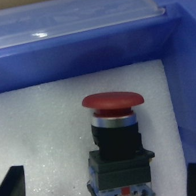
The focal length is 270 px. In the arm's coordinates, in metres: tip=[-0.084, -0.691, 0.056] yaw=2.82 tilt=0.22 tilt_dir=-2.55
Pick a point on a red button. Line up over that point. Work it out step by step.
Red button: pixel (115, 135)
Where the gripper would land: (103, 171)
Error right in the image: about 0.007 m
Error up in the image: about 0.021 m
Image right, in the arm's axes = (cos(yaw), sin(yaw)) = (cos(2.82), sin(2.82)) = (-0.949, 0.316)
Image up, in the arm's axes = (-sin(yaw), cos(yaw)) = (-0.316, -0.949)
Move = error right * image right + error up * image up = 0.007 * (-0.949, 0.316) + 0.021 * (-0.316, -0.949) = (-0.013, -0.018) m
New position = tip + move = (-0.084, -0.691) + (-0.013, -0.018) = (-0.097, -0.709) m
Distance to move = sqrt((-0.013)^2 + (-0.018)^2) = 0.022 m
Lined up already (within 0.02 m)? 0.022 >= 0.02, so no
